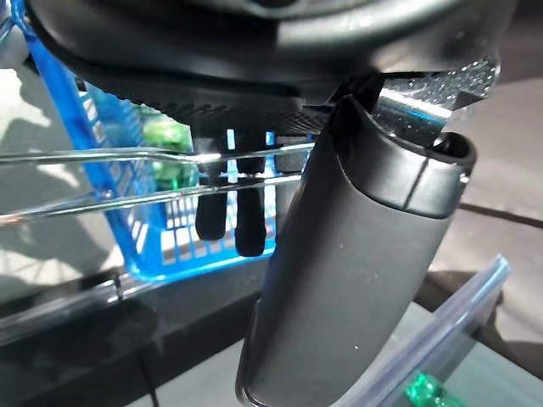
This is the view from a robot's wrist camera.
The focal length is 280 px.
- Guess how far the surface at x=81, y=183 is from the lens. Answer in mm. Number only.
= 567
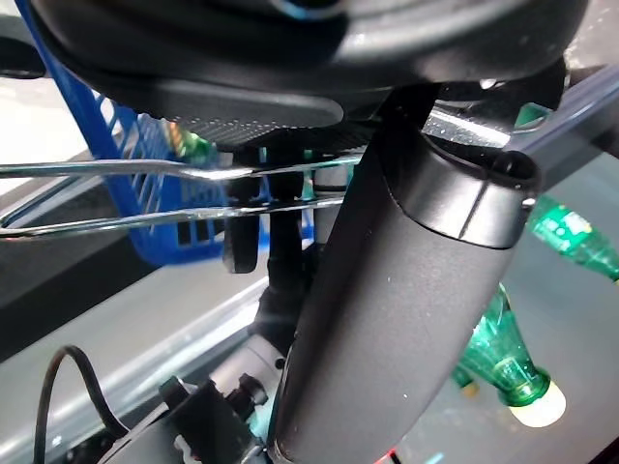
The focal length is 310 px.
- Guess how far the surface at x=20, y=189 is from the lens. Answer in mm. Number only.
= 658
